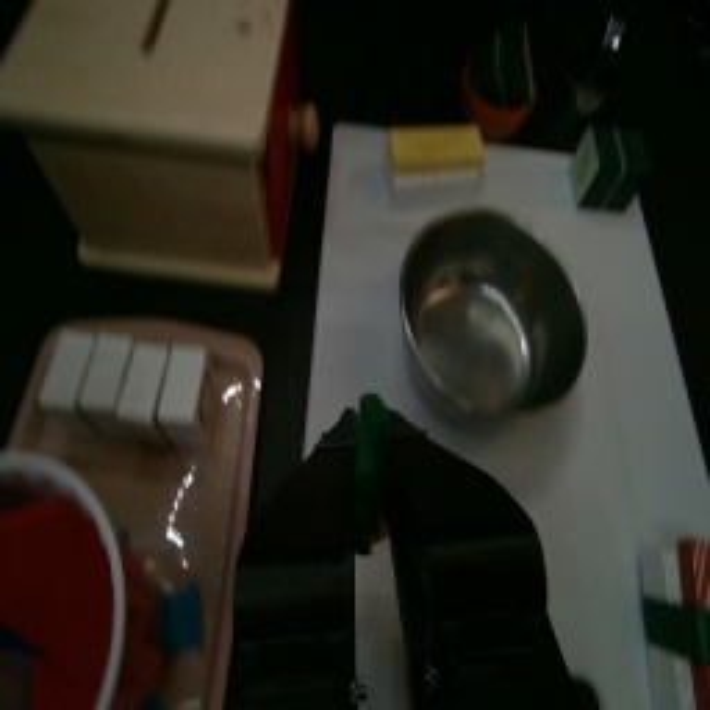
Question: Under 9 inches from the camera, the white mat located at [625, 417]?
Answer: no

Question: Figure out whether the tan box located at [167, 112] or the surface at [481, 259] is nearer the camera.
Answer: Pretty sure it's the tan box located at [167, 112].

Question: the surface at [117, 95] or the surface at [561, 81] nearer to camera
Answer: That would be the surface at [117, 95].

Question: Estimate depth: the surface at [617, 497].
Answer: It's 11.1 inches away.

